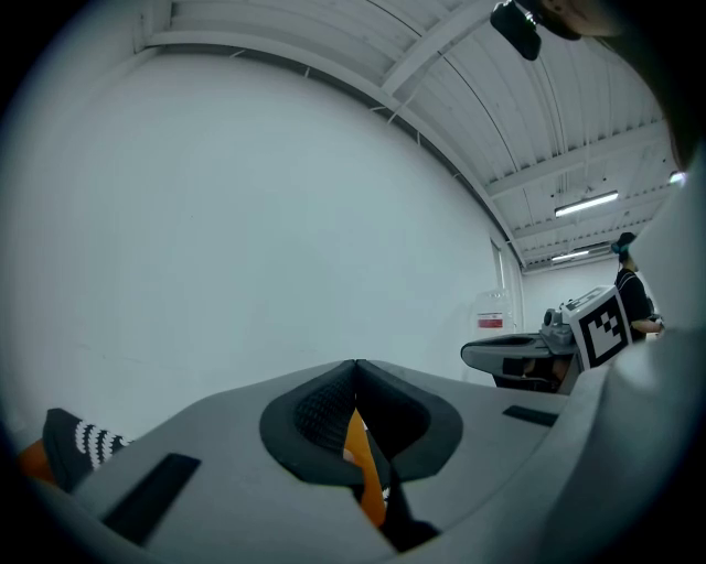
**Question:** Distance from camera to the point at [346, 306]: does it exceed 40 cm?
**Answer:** Yes.

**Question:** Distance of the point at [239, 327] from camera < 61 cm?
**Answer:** Yes.

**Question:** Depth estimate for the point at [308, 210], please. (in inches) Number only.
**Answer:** 23.9

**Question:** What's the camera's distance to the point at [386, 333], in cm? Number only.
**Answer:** 71.0

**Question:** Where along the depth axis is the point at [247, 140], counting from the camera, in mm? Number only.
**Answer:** 503

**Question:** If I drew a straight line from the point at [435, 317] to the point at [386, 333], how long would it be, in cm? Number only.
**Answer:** 40.8

